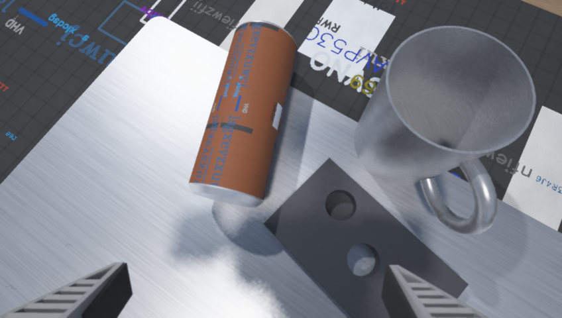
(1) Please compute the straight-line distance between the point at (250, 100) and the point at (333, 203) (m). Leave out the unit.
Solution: 0.100
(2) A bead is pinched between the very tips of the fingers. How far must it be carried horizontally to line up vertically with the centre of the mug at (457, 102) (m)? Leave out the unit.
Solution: 0.140
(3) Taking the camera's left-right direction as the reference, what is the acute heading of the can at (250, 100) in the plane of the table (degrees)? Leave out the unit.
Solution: 78
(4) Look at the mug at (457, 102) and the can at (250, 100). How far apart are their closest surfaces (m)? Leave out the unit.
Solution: 0.058
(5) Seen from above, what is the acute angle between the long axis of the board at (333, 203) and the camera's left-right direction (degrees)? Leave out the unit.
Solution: 45
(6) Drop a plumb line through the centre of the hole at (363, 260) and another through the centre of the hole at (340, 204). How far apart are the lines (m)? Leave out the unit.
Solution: 0.040
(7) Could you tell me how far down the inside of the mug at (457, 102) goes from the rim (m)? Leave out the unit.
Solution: 0.084
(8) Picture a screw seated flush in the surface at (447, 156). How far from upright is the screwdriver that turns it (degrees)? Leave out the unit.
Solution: 89
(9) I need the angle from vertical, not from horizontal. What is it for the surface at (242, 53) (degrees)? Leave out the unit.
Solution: 72
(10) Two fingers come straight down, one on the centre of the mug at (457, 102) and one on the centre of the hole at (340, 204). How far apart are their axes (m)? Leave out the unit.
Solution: 0.075
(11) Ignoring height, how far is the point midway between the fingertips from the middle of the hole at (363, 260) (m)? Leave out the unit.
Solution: 0.064
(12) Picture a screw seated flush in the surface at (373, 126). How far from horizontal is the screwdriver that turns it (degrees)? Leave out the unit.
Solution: 1
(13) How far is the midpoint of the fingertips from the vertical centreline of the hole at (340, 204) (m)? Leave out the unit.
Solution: 0.065
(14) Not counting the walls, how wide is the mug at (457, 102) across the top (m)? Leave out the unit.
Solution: 0.073
